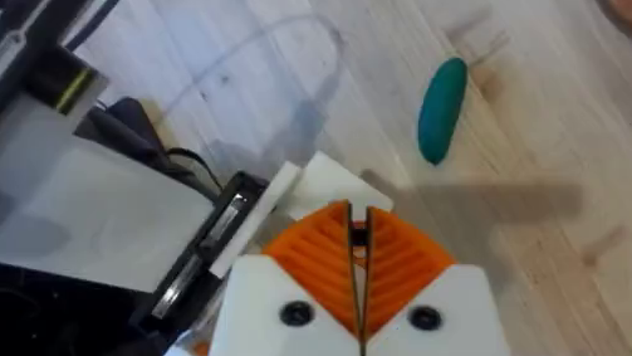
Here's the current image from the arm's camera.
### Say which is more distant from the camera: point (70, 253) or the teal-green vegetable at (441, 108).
teal-green vegetable at (441, 108)

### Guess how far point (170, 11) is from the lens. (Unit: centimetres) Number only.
46.9

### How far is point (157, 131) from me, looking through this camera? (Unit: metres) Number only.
0.468

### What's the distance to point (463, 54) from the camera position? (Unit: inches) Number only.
15.9

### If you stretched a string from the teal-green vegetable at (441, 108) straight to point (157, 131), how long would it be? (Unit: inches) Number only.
10.9

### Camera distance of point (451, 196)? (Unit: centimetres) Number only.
40.3

